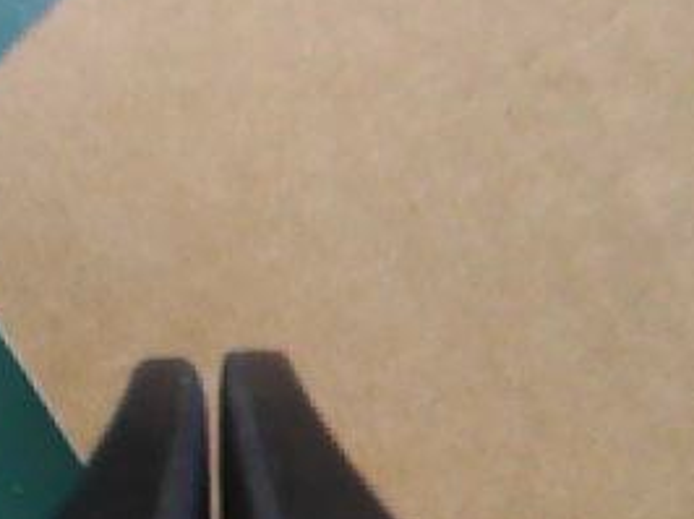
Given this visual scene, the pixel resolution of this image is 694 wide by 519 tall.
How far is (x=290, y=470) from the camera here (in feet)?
0.313

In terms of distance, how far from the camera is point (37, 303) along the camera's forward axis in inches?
7.15

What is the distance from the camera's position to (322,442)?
0.330 feet

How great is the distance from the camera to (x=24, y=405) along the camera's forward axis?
26.3 centimetres

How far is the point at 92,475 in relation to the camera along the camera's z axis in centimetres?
9.5

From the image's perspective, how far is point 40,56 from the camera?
6.80 inches

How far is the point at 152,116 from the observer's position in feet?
0.584

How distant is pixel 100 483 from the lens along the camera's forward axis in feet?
0.306

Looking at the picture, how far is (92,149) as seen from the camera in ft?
0.582
